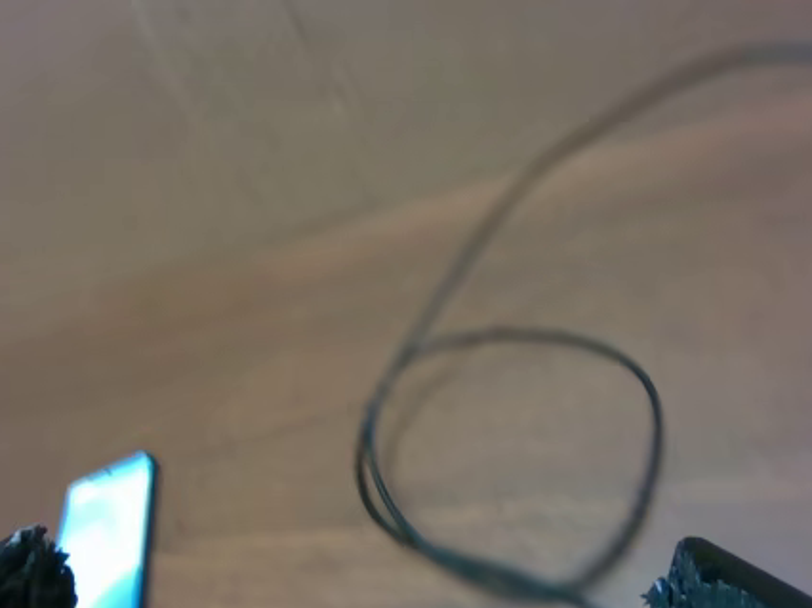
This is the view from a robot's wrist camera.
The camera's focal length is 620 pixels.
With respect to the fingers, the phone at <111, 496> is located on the left.
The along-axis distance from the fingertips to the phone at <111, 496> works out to 30 centimetres.
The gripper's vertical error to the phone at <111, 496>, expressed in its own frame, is 23 centimetres down.
